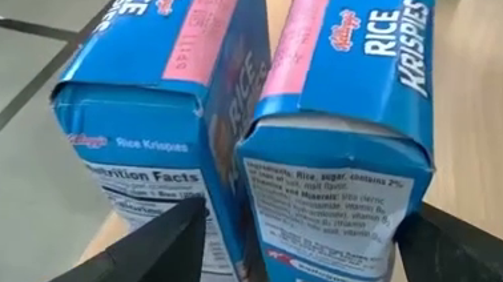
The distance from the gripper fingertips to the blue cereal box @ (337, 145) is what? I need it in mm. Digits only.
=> 29
